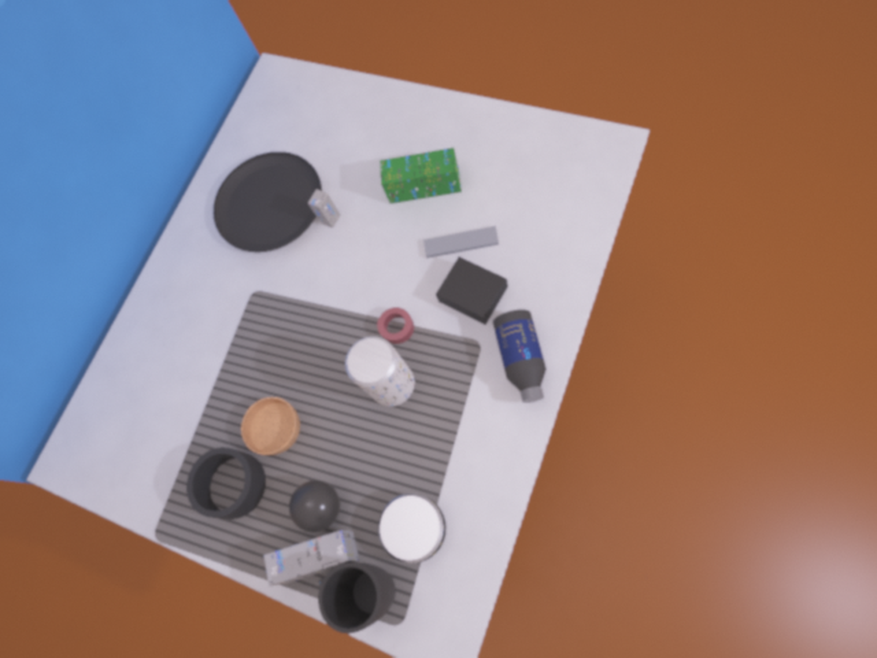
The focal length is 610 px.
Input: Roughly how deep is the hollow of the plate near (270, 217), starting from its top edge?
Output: ~1 cm
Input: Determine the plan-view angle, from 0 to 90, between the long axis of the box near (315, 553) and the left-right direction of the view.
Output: ~16°
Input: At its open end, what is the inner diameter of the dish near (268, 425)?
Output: ~8 cm
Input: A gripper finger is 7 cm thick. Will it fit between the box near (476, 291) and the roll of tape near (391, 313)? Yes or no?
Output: No
